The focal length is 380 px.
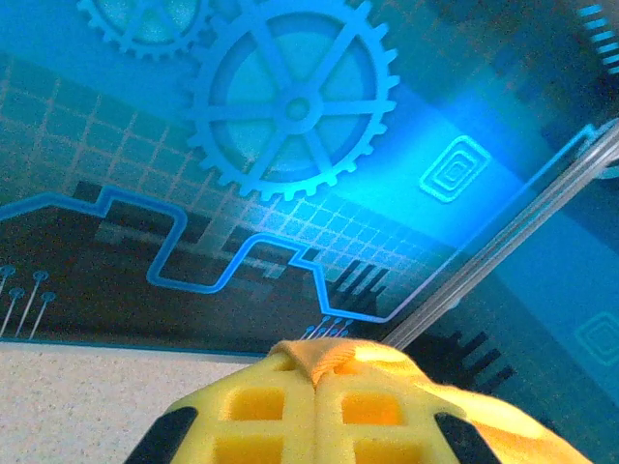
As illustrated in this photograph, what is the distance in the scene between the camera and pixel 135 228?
0.51 meters

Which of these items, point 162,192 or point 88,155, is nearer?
point 88,155

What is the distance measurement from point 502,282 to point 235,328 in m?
0.59

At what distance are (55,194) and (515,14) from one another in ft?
2.06

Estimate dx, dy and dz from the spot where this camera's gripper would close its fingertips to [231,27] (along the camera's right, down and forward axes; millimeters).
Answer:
(-83, -249, 299)

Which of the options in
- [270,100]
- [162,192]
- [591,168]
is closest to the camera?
[270,100]

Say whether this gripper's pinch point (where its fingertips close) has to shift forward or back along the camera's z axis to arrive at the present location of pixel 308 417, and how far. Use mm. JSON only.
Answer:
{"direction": "back", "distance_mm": 32}

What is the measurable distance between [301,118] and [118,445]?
1.693ft

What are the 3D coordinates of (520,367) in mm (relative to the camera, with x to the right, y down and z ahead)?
(436, 281, 769)

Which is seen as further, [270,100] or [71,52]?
[270,100]

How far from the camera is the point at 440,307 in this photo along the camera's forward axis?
0.92m

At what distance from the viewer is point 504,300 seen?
32.58 inches

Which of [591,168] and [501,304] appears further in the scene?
[501,304]

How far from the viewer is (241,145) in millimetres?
487

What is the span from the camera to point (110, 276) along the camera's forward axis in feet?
1.80

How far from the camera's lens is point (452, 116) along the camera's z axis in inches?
22.74

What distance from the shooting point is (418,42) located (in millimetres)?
476

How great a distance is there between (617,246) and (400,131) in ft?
1.61

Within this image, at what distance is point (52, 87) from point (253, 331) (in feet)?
1.80

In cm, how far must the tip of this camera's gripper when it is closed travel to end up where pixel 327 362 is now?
1.4

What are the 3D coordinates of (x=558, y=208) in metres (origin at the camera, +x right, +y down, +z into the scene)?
(0.525, -0.049, 0.786)

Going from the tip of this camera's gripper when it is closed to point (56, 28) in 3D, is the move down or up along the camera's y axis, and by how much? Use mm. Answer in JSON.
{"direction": "up", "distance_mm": 221}

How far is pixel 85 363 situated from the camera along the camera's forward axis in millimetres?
576

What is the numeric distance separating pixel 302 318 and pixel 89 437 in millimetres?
420

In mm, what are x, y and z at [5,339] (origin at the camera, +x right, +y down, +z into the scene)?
(-443, 158, 543)

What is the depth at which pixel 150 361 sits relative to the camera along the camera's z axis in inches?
25.39

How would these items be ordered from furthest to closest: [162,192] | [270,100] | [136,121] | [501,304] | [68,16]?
[501,304]
[162,192]
[270,100]
[136,121]
[68,16]
